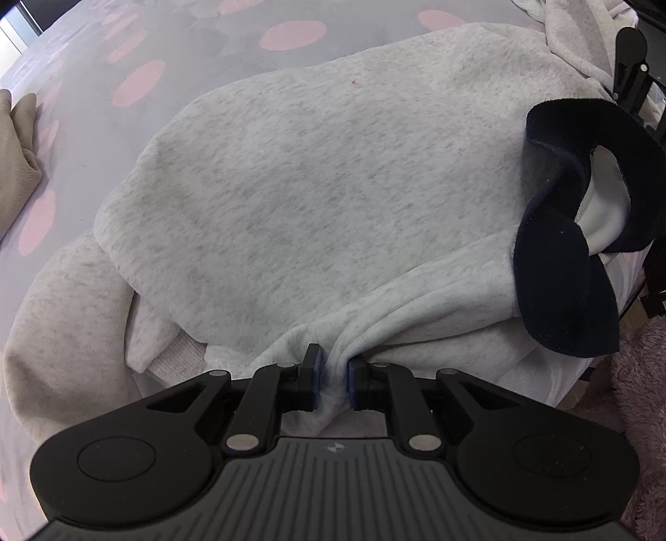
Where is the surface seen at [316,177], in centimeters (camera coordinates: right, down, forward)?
(-1.0, -5.2, 15.6)

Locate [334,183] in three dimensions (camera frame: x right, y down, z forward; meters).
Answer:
(-0.001, -0.048, 0.156)

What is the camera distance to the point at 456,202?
5.67 inches

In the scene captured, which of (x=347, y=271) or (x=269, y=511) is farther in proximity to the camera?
(x=347, y=271)

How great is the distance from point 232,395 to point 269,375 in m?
0.014

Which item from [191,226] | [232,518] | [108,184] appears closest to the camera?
[232,518]

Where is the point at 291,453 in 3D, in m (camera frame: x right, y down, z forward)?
(-0.009, 0.036, 0.055)

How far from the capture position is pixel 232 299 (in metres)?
0.151

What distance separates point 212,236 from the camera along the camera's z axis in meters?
0.153

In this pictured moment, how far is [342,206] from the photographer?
0.153 m

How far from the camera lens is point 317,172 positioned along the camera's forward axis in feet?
0.514

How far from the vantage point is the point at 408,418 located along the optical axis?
2.61 inches

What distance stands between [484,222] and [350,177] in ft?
0.236

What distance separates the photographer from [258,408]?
0.072 metres

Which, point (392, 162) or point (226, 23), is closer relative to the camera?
point (392, 162)

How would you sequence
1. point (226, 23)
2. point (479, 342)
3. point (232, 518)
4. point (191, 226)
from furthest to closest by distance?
1. point (226, 23)
2. point (191, 226)
3. point (479, 342)
4. point (232, 518)

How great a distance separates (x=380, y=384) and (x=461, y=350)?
55 mm

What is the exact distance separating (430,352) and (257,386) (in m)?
0.080

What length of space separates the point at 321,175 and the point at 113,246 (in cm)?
12.2

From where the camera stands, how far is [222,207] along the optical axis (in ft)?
0.507

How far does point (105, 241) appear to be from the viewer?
13.8 centimetres

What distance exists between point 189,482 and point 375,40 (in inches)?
14.27

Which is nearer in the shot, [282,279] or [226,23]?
[282,279]
